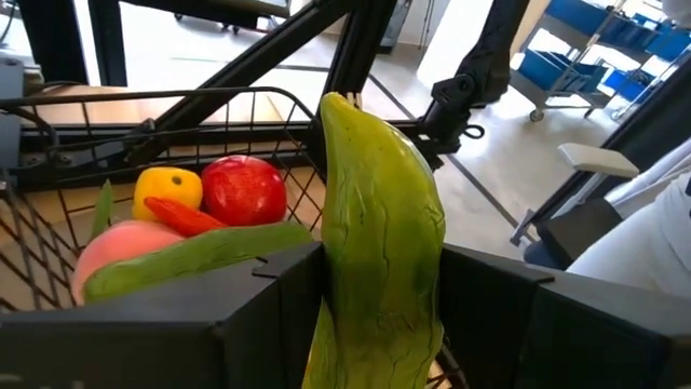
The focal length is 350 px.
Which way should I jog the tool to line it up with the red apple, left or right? Left.
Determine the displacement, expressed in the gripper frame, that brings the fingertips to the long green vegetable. Left 0.002 meters / up 0.019 meters / back 0.010 meters.
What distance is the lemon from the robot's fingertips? Approximately 0.210 meters.
